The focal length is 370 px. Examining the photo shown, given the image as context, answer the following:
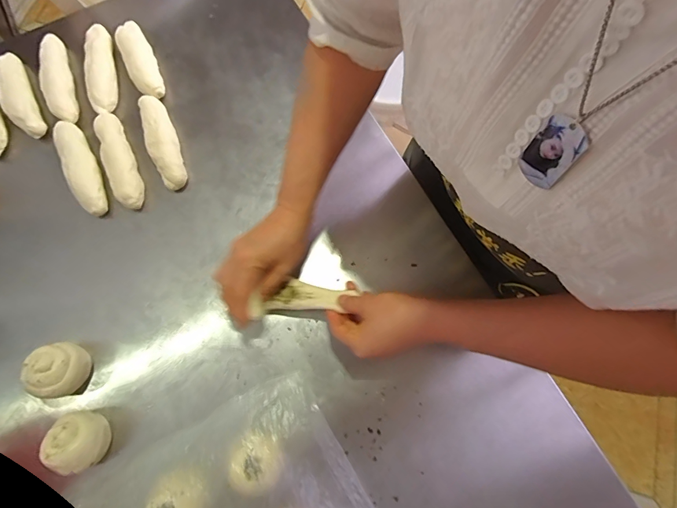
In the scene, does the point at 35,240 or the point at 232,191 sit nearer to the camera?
the point at 232,191

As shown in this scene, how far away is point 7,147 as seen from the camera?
0.540 m

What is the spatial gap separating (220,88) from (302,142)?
0.270m

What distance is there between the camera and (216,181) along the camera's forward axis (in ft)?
1.732

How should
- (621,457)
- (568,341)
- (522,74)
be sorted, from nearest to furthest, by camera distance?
(522,74) → (568,341) → (621,457)

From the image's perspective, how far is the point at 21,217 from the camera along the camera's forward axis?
0.621 meters

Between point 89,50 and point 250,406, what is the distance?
1.861 ft

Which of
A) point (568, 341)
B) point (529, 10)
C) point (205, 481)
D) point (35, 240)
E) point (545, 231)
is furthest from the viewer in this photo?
point (35, 240)

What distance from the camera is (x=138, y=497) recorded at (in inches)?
15.07

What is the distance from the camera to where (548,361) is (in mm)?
317

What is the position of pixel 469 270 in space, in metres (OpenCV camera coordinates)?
(0.182, 0.023, 0.511)

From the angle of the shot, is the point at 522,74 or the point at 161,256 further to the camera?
the point at 161,256

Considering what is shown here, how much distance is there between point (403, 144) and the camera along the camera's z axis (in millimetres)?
1000

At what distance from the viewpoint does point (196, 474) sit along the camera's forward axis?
389mm

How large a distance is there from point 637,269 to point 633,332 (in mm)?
100

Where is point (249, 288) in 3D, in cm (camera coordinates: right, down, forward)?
(-10.1, 3.9, 41.5)

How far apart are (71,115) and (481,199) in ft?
1.924

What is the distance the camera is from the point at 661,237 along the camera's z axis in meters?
0.191

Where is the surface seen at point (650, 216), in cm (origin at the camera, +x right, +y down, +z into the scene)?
(15.9, -1.9, 18.8)

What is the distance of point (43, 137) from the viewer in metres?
0.546

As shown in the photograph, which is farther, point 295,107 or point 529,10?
point 295,107

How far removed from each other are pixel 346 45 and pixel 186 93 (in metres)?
0.330

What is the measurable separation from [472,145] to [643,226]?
11.0 cm
